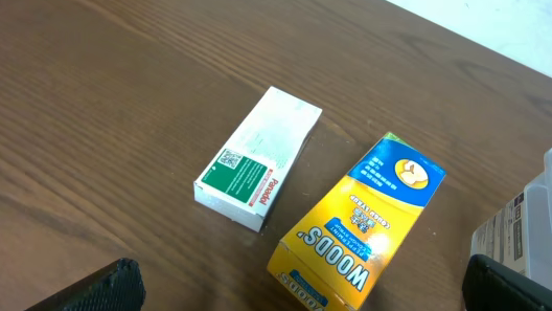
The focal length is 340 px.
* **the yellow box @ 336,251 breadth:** 5 cm
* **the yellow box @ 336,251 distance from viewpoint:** 20 cm
